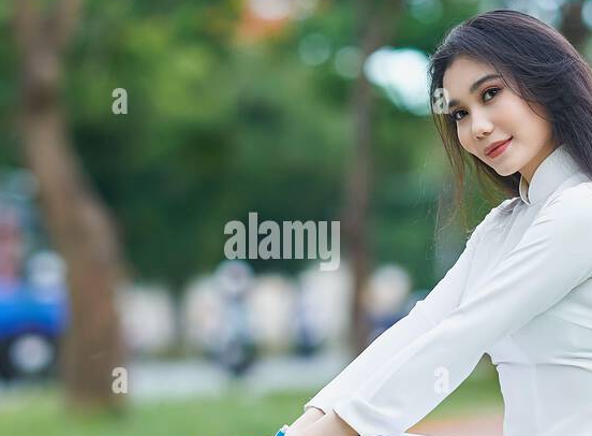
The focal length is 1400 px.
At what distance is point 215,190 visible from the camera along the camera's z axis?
98.6 feet

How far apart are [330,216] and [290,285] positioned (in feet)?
18.9

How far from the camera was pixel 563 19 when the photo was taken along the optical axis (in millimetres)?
15621

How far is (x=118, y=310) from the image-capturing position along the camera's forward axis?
10.9m

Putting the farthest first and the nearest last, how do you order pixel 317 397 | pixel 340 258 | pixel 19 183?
pixel 19 183 → pixel 340 258 → pixel 317 397

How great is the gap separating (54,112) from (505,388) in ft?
27.4

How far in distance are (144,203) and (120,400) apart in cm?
1892

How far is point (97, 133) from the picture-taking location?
27902 mm

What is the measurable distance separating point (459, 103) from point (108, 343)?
8.07 meters

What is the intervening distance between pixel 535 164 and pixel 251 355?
1336cm

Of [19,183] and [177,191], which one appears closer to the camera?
[19,183]

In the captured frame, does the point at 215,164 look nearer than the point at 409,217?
Yes

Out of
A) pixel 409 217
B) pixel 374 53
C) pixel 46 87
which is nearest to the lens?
pixel 46 87

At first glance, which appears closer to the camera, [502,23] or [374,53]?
[502,23]

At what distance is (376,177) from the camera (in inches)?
1251

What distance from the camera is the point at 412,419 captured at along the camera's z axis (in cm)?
285

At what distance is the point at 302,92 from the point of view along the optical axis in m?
29.7

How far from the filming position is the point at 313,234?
8461 millimetres

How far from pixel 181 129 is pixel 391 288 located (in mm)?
8900

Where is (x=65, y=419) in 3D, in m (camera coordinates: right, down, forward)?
(-1.76, 1.54, 10.62)

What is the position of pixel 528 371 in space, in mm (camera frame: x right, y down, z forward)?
(498, 328, 2988)

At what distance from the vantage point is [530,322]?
2978mm

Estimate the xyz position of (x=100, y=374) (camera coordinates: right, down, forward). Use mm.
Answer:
(-1508, 1202, 10702)
